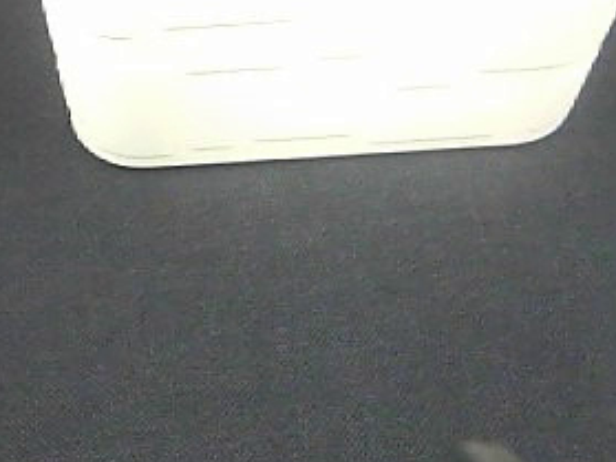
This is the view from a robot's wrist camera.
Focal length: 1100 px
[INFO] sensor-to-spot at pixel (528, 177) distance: 46.6 cm
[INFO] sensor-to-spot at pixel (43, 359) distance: 39.4 cm
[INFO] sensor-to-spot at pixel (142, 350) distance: 40.0 cm
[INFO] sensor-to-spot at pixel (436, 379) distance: 40.3 cm
